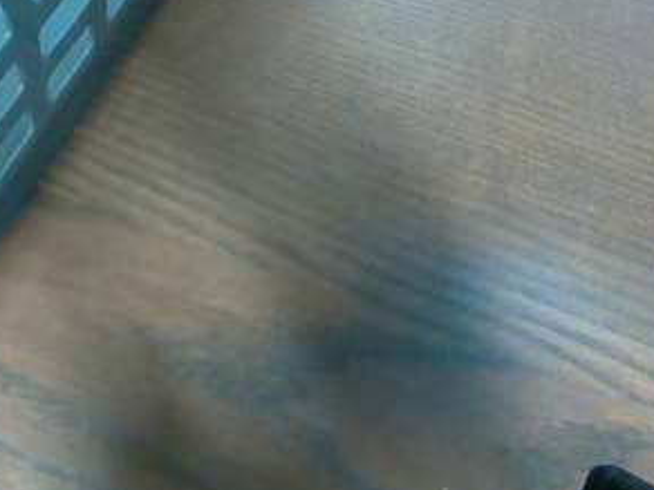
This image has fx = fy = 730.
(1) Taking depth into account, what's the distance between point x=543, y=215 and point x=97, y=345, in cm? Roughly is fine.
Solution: 16
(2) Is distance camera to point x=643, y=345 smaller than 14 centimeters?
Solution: Nope
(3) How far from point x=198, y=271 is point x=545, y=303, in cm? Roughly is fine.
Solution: 12
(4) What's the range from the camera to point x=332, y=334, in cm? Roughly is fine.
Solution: 24
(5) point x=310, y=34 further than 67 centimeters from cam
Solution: Nope
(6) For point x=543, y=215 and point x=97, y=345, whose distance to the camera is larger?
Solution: point x=543, y=215
